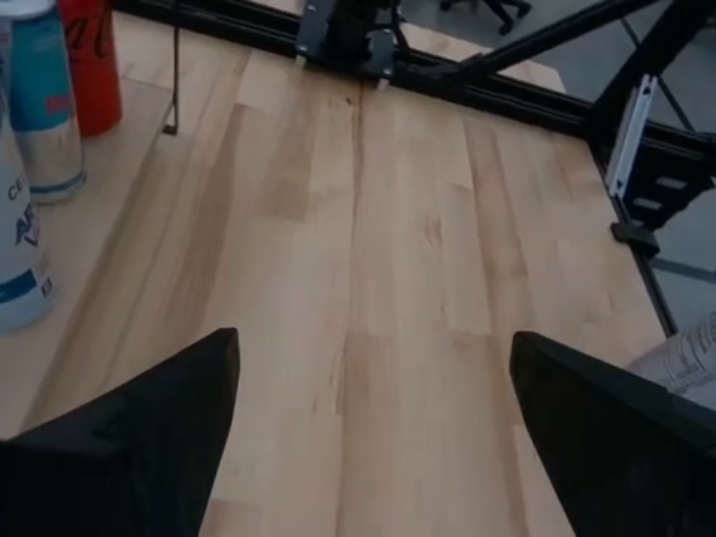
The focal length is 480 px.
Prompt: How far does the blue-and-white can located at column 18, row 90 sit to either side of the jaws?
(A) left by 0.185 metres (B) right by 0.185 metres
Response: A

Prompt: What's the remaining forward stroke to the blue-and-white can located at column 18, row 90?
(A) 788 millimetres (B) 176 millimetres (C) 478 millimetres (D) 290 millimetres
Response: B

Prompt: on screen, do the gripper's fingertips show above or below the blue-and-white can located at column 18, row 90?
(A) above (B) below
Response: B

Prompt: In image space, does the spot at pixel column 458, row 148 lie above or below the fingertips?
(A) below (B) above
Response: B

